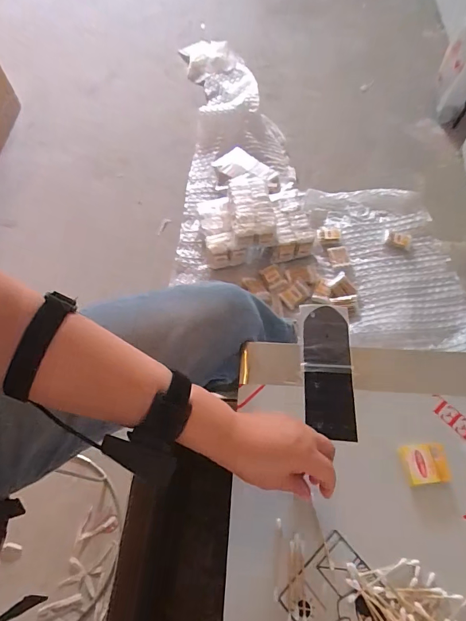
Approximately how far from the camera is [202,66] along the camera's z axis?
5.151 feet

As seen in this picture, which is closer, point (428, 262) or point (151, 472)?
point (151, 472)

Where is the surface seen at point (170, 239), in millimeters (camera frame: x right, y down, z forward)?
(-201, -227, 1218)

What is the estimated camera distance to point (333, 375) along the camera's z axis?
491mm

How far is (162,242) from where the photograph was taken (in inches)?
47.96

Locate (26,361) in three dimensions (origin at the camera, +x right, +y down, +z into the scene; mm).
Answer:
(-177, 44, 326)

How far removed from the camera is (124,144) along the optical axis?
1.520 metres

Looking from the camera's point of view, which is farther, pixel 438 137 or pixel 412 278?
pixel 438 137

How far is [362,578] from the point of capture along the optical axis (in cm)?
38.4

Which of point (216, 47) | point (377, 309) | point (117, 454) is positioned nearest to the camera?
point (117, 454)

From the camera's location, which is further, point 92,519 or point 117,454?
point 92,519

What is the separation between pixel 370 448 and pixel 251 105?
1.295 metres

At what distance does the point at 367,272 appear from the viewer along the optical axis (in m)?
1.085

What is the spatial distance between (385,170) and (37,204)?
3.912 feet

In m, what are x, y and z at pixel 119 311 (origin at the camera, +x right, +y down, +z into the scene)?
(-0.146, 0.001, 0.488)

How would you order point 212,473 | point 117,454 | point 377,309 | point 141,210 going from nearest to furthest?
point 117,454 < point 212,473 < point 377,309 < point 141,210

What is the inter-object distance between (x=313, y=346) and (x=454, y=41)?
156.6 centimetres

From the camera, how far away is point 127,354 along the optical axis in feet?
1.154

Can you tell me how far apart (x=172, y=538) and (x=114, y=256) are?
0.811 meters

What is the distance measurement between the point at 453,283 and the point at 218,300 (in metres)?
0.852

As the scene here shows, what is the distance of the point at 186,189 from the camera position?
4.318 ft

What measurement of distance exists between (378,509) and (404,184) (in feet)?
4.098

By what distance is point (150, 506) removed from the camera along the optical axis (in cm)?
75.3
